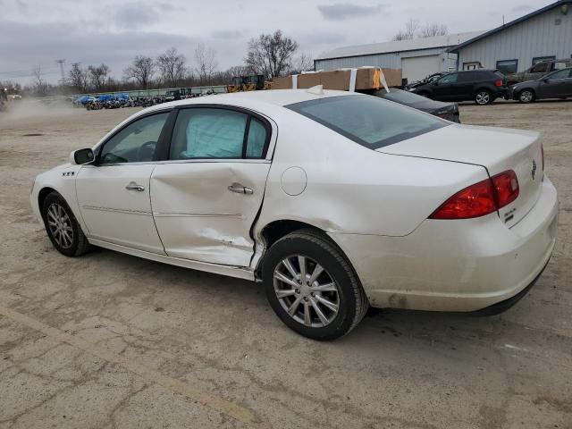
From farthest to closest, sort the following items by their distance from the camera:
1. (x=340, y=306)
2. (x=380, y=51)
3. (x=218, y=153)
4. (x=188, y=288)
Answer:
(x=380, y=51), (x=188, y=288), (x=218, y=153), (x=340, y=306)

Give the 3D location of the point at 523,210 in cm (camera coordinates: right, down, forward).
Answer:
(133, -2, 272)

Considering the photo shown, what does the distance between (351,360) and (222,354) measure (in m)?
0.80

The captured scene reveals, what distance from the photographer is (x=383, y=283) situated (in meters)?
2.67

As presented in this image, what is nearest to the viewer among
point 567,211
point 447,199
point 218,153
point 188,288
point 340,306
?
point 447,199

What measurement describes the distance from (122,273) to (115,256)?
515mm

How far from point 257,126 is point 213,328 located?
142 centimetres

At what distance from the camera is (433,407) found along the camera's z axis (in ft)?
7.98

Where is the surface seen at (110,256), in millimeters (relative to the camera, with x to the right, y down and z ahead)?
(-1773, 420, 4898)

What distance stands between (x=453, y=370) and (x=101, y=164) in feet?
10.6

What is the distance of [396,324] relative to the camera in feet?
10.7

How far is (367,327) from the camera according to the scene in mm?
3246

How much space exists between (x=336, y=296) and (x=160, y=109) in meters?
2.11

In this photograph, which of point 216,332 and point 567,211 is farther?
point 567,211

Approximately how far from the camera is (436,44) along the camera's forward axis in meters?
44.3

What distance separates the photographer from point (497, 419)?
2326 mm

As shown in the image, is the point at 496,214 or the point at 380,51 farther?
the point at 380,51

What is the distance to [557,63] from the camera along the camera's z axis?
71.8 feet

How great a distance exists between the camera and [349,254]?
2711 millimetres

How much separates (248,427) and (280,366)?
0.52 meters

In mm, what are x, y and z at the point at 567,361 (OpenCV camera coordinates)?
(1582, 825, 2721)

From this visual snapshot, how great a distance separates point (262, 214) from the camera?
10.1ft

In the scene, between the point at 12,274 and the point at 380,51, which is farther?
the point at 380,51
